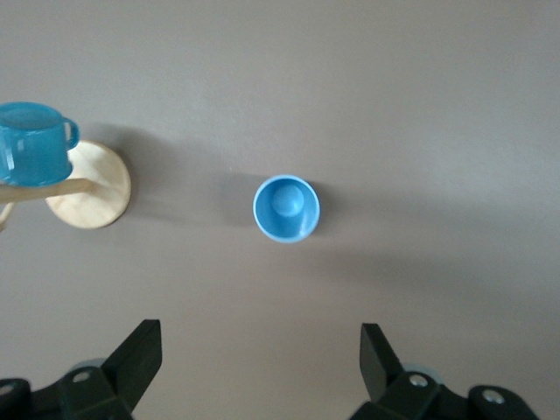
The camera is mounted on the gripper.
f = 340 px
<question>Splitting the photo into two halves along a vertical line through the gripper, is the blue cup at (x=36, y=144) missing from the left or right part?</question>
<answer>Right.</answer>
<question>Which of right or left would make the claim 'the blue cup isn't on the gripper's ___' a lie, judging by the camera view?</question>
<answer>Left.</answer>
